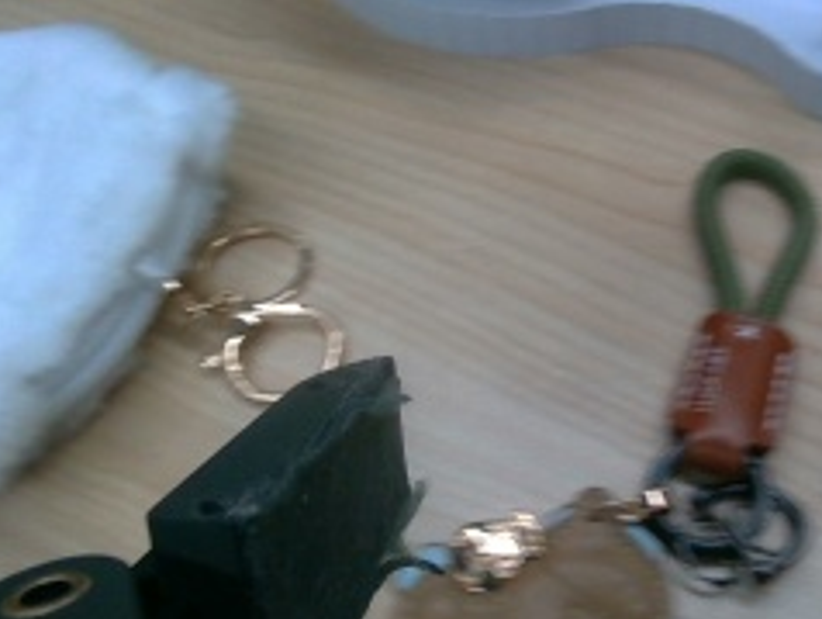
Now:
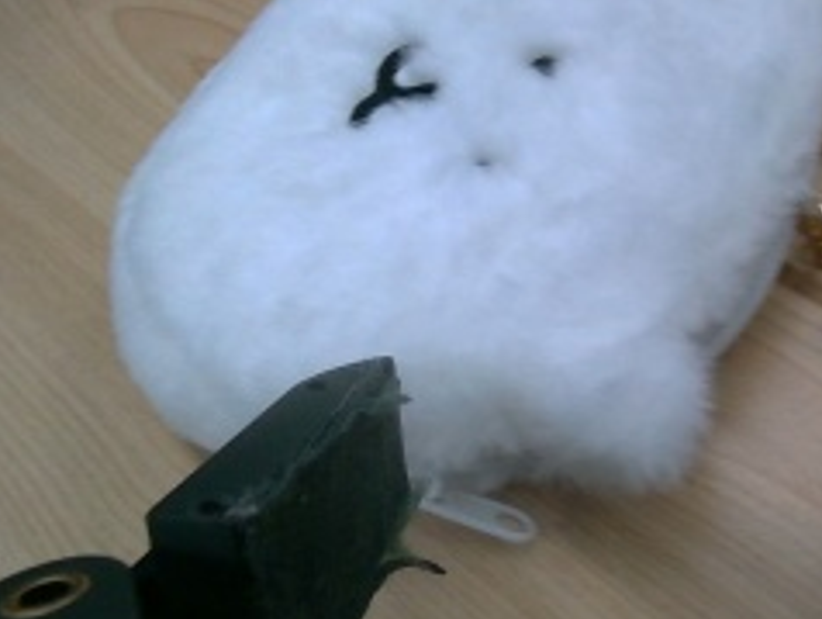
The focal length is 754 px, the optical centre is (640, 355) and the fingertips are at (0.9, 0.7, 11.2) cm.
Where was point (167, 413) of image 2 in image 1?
out of view
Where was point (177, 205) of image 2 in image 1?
out of view
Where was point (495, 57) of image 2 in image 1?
out of view
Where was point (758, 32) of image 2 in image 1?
[106, 165]
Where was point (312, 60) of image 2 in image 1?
out of view
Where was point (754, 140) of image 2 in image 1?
[85, 238]
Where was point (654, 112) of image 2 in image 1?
[26, 221]
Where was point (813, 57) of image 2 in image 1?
[148, 181]
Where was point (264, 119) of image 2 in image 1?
out of view
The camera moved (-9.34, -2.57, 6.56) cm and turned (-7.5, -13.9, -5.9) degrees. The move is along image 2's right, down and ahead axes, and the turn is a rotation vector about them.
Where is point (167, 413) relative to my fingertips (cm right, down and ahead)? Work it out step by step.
Same point in image 1: out of view, so can't triangulate
Depth by eye ≈ 12.7 cm
Right of the camera = (x − centre x) × depth / focal length = (167 − 640) × 12.7 / 754 = -8.0 cm
Down from the camera = (y − centre y) × depth / focal length = (413 − 355) × 12.7 / 754 = 1.0 cm
From the fingertips = (right, down, depth) − fingertips = (-8.0, 1.0, 12.7) − (0.9, 0.7, 11.2) = (-8.9, 0.3, 1.5) cm
Between the fingers? no
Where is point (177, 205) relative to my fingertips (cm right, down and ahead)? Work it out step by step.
Same point in image 1: out of view, so can't triangulate
Depth by eye ≈ 12.9 cm
Right of the camera = (x − centre x) × depth / focal length = (177 − 640) × 12.9 / 754 = -7.9 cm
Down from the camera = (y − centre y) × depth / focal length = (205 − 355) × 12.9 / 754 = -2.6 cm
From the fingertips = (right, down, depth) − fingertips = (-7.9, -2.6, 12.9) − (0.9, 0.7, 11.2) = (-8.8, -3.3, 1.7) cm
Between the fingers? no
